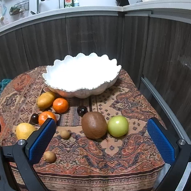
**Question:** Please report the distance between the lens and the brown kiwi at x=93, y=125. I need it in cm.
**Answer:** about 21.5 cm

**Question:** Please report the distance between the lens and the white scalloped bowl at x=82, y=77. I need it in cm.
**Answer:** about 44.5 cm

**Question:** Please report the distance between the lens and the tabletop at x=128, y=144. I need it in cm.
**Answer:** about 21.6 cm

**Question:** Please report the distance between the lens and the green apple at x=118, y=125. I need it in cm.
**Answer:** about 21.8 cm

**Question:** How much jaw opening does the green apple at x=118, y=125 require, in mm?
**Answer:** about 46 mm

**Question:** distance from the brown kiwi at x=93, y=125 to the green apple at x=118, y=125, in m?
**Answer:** about 0.049 m

